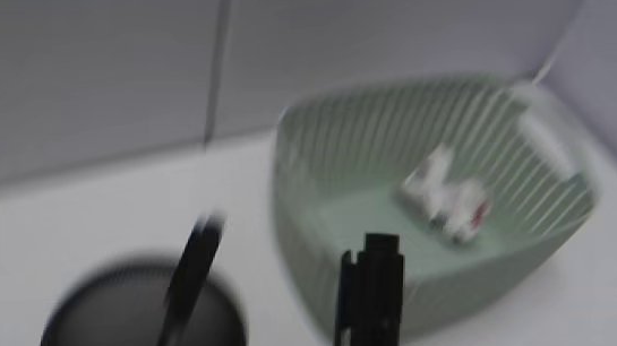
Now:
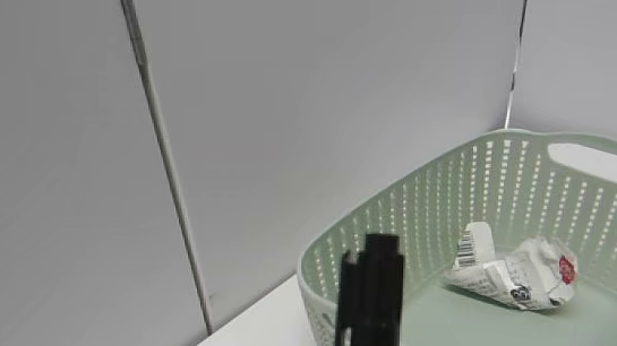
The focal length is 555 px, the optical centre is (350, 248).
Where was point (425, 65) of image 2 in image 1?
[467, 5]
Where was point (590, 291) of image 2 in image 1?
[498, 239]
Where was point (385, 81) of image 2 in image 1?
[424, 6]
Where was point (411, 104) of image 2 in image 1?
[442, 35]
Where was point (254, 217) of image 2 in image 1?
[270, 75]
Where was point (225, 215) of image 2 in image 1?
[247, 64]
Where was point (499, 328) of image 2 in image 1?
[415, 236]
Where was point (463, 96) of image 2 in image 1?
[496, 46]
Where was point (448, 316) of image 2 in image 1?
[385, 213]
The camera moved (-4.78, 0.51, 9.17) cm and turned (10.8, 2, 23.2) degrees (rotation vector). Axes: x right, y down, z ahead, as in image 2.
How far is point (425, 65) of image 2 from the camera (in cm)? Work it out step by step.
In image 1: (467, 5)
Lens distortion: small
With the camera's turn undone = (467, 5) rotated by (-10.8, -2, -23.2) degrees = (363, 99)
Disparity in x = 363 - 425 = -62 px
Pixels from centre = 363 - 350 = 13 px
Depth = (focal length * move right - pixels from centre * move ahead) / disparity = (555 * (-4.78) - 13 * 9.17) / (-62) = (-2652.9 - 119.21) / (-62) = -2772.11 / (-62) = 44.7 cm
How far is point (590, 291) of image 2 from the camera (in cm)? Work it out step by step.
In image 1: (498, 239)
Lens distortion: small
With the camera's turn undone = (498, 239) rotated by (-10.8, -2, -23.2) degrees = (484, 287)
Disparity in x = 484 - 590 = -106 px
Pixels from centre = 484 - 350 = 134 px
Depth = (focal length * move right - pixels from centre * move ahead) / disparity = (555 * (-4.78) - 134 * 9.17) / (-106) = (-2652.9 - 1228.78) / (-106) = -3881.68 / (-106) = 36.6 cm
